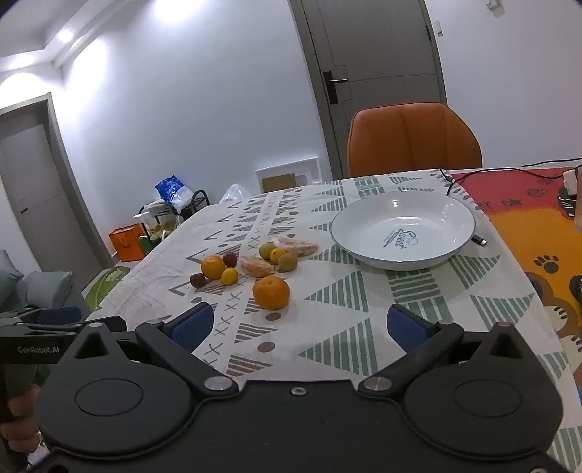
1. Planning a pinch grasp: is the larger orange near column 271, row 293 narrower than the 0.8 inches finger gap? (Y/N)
N
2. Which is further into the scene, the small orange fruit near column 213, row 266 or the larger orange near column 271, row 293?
small orange fruit
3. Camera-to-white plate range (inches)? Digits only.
15.7
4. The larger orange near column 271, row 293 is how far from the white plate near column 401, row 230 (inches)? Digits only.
8.7
